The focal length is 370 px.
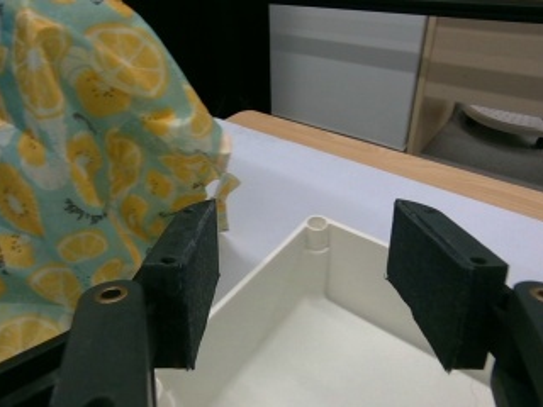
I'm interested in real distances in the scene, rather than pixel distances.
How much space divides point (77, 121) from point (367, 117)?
1539mm

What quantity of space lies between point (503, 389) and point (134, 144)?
0.223m

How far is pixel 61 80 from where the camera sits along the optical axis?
19.9 cm

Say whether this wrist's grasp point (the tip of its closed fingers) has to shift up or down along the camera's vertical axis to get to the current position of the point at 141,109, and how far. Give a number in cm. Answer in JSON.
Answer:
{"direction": "up", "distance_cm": 6.3}

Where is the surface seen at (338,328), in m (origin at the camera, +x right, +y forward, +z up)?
(0.057, 0.310, -0.105)

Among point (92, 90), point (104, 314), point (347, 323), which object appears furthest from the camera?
point (347, 323)

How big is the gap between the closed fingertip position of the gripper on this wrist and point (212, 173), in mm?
147

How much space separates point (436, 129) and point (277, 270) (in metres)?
1.762

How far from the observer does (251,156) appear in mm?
552

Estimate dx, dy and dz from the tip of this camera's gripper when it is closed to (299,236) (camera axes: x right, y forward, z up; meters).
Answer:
(0.013, 0.181, -0.020)

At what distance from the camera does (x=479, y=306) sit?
0.236 ft

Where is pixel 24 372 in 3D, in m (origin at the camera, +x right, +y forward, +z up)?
(-0.042, 0.062, -0.029)

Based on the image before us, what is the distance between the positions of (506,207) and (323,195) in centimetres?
22.6

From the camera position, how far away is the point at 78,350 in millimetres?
53

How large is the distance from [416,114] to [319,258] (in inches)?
53.36

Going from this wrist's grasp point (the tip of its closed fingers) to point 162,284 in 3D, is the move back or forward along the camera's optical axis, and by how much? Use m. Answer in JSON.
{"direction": "back", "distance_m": 0.042}

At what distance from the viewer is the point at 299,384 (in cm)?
27.4

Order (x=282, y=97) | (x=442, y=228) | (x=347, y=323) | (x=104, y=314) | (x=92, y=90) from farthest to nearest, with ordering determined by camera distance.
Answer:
(x=282, y=97)
(x=347, y=323)
(x=92, y=90)
(x=442, y=228)
(x=104, y=314)

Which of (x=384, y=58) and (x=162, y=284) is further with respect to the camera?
(x=384, y=58)

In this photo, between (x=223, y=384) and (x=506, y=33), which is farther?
(x=506, y=33)

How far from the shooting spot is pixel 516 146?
5.543 feet

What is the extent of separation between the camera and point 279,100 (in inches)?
73.59

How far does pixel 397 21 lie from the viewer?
1339 mm

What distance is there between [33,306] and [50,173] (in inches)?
3.79

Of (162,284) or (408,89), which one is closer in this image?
(162,284)

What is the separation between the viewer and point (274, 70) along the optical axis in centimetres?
179.0

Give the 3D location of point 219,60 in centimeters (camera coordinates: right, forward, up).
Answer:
(-21.0, 149.8, 58.4)
